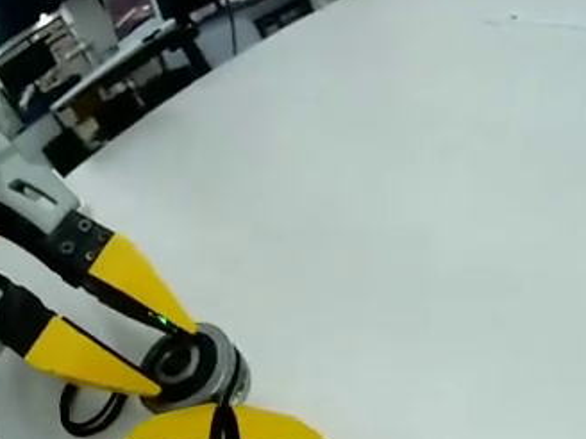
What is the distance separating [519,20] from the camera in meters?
0.329

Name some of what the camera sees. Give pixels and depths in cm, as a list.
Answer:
- wheel [199, 366]: 12.4 cm

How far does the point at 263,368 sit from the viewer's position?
0.139 m

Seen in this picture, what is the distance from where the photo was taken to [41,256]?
0.128m

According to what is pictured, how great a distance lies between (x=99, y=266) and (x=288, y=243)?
0.096 m

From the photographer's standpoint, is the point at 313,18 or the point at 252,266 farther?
the point at 313,18

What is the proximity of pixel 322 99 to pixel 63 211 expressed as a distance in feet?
0.825

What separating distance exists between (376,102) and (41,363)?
27.4 centimetres

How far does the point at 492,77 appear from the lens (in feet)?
0.822

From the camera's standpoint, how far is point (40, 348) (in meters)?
0.102

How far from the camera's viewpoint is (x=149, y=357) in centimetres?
13.6

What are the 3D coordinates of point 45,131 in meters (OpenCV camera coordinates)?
(-2.188, -0.814, 2.794)

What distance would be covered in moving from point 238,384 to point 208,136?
0.281m

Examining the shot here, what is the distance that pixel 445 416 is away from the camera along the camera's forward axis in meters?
0.100

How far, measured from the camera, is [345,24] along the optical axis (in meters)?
0.548

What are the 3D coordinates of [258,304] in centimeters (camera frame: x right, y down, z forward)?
(-1.5, 3.8, 16.7)

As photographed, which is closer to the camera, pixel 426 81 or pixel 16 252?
pixel 426 81

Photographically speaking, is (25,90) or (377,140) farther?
(25,90)
